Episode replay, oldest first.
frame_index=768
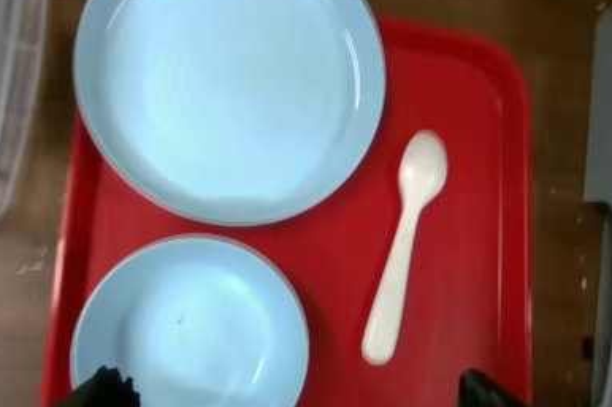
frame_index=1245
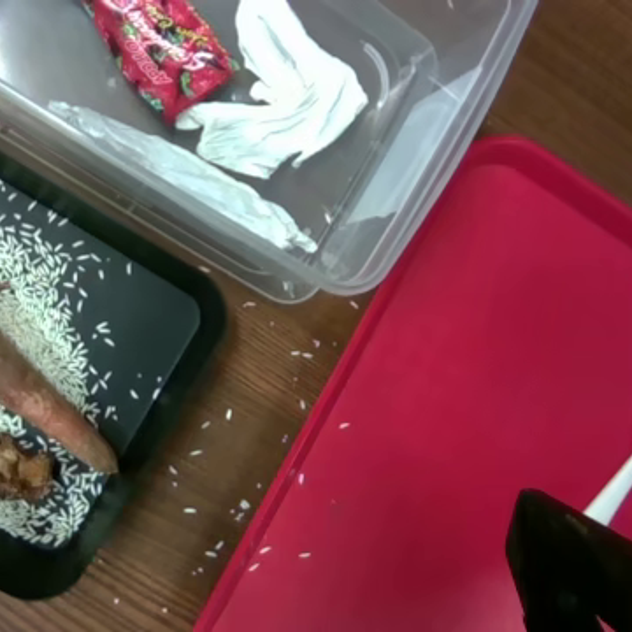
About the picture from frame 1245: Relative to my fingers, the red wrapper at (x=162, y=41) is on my left.
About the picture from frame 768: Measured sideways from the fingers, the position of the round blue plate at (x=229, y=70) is 4 cm left.
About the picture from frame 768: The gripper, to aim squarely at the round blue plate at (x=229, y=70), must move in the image up.
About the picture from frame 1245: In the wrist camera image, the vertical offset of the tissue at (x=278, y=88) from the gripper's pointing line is 5 cm up.
